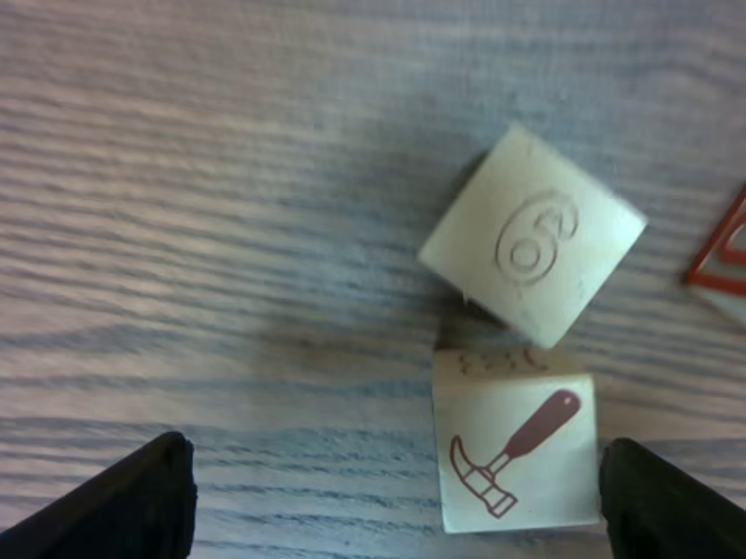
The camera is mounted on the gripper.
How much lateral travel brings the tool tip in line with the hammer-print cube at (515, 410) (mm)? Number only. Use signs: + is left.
-20
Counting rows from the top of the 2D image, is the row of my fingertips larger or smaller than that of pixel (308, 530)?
smaller
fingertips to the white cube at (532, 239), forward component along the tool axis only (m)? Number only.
0.012
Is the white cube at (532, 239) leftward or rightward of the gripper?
right
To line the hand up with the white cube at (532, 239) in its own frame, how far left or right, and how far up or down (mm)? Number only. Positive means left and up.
(-22, 40)
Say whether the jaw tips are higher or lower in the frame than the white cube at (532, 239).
lower
